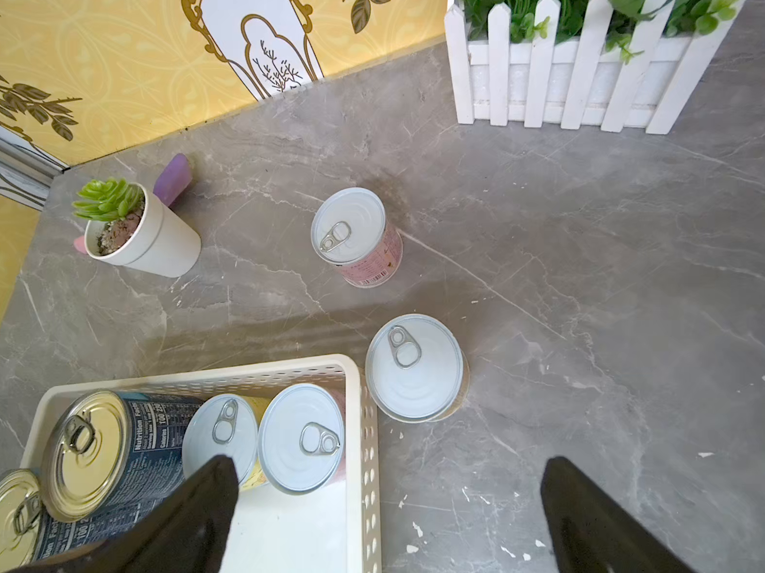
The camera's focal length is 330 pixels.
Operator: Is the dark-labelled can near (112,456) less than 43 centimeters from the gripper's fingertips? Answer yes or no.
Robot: yes
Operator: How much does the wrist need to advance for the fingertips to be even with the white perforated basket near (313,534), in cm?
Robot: approx. 10.4 centimeters
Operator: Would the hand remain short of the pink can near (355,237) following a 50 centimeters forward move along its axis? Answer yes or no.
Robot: no
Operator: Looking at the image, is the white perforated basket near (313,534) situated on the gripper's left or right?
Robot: left
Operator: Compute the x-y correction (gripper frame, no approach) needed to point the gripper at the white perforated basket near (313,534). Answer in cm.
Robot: left: 6.3 centimeters / down: 22.3 centimeters
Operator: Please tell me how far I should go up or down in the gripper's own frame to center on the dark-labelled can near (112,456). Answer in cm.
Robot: down: 12.8 centimeters
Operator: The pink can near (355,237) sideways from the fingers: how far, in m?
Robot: left: 0.027 meters
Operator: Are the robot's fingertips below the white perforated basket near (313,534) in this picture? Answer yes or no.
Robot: no
